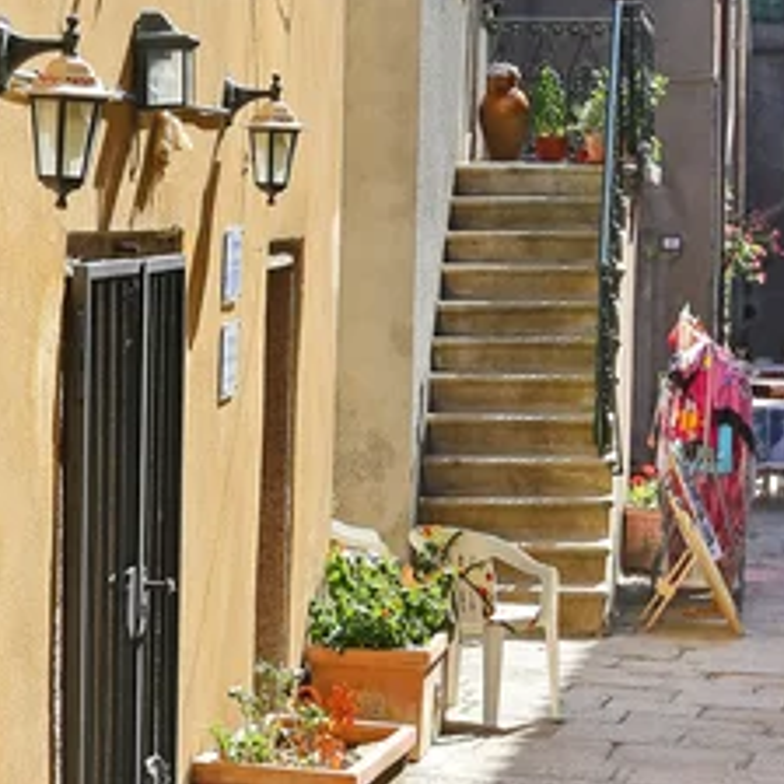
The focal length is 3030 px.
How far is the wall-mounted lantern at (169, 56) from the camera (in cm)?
820.3
